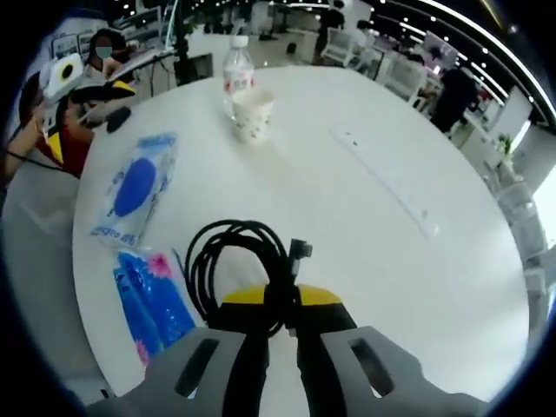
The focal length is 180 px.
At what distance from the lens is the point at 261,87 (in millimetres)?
455

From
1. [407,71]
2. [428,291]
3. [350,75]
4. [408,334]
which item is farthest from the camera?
[407,71]

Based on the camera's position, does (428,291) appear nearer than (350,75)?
Yes

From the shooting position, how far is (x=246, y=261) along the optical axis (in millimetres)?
199

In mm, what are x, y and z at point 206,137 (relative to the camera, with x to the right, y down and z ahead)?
(-141, -125, 308)

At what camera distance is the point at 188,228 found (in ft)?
0.696

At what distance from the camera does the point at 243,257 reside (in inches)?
7.94

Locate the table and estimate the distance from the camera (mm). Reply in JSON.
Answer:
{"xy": [391, 173], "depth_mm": 308}

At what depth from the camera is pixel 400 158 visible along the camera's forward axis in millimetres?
342

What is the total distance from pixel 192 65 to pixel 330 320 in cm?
203.1

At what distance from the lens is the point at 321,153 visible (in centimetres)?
31.1

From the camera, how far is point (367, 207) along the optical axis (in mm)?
258

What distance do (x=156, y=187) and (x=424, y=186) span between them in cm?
49.1

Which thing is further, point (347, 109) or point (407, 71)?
point (407, 71)

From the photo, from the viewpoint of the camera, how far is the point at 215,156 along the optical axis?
0.925ft

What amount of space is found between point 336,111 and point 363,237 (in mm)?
337

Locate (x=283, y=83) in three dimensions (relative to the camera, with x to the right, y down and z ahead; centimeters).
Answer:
(0.5, -37.6, 48.5)

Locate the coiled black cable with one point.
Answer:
(234,265)

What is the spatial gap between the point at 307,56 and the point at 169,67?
3302mm
